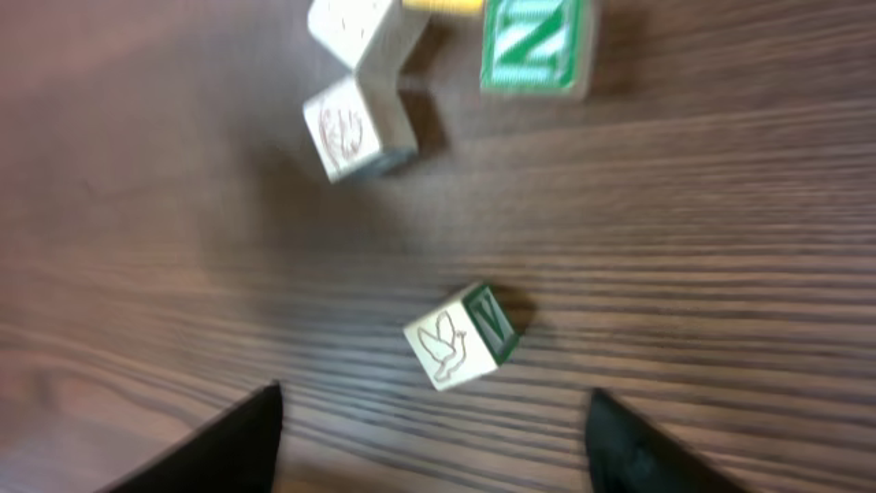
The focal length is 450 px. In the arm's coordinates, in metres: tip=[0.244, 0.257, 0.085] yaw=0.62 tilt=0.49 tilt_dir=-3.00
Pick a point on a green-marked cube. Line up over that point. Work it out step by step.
Green-marked cube: pixel (539, 32)
Spot straight below the gripper: (536, 287)
Offset right in the image ≈ 0.003 m
Offset up in the image ≈ 0.089 m
Image right, in the arm's axes = (cos(yaw), sin(yaw)) = (cos(0.62), sin(0.62)) = (0.814, 0.581)
Image up, in the arm's axes = (-sin(yaw), cos(yaw)) = (-0.581, 0.814)
Move = offset right × image right + offset up × image up = 0.003 × (0.814, 0.581) + 0.089 × (-0.581, 0.814) = (-0.049, 0.074) m
New position = tip + move = (0.244, 0.257) + (-0.049, 0.074) = (0.195, 0.331) m
Distance to move = √((-0.049)² + 0.074²) = 0.089 m
Lined up before the move (within 0.02 m)? 0.089 ≥ 0.02, so no
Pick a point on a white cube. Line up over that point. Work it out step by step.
White cube: pixel (370, 32)
Spot straight below the gripper: (536, 287)
Offset right in the image ≈ -0.057 m
Offset up in the image ≈ 0.094 m
Image right, in the arm's axes = (cos(yaw), sin(yaw)) = (cos(0.62), sin(0.62)) = (0.814, 0.581)
Image up, in the arm's axes = (-sin(yaw), cos(yaw)) = (-0.581, 0.814)
Move = offset right × image right + offset up × image up = -0.057 × (0.814, 0.581) + 0.094 × (-0.581, 0.814) = (-0.101, 0.043) m
New position = tip + move = (0.244, 0.257) + (-0.101, 0.043) = (0.143, 0.300) m
Distance to move = √((-0.101)² + 0.043²) = 0.110 m
Lined up before the move (within 0.02 m)? 0.110 ≥ 0.02, so no
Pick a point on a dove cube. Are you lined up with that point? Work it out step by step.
Dove cube: pixel (463, 337)
Spot straight below the gripper: (536, 287)
Offset right in the image ≈ -0.020 m
Offset up in the image ≈ -0.014 m
Image right, in the arm's axes = (cos(yaw), sin(yaw)) = (cos(0.62), sin(0.62)) = (0.814, 0.581)
Image up, in the arm's axes = (-sin(yaw), cos(yaw)) = (-0.581, 0.814)
Move = offset right × image right + offset up × image up = -0.020 × (0.814, 0.581) + (-0.014) × (-0.581, 0.814) = (-0.008, -0.023) m
New position = tip + move = (0.244, 0.257) + (-0.008, -0.023) = (0.236, 0.234) m
Distance to move = √((-0.008)² + (-0.023)²) = 0.024 m
Lined up (within 0.02 m)? 0.024 ≥ 0.02, so no
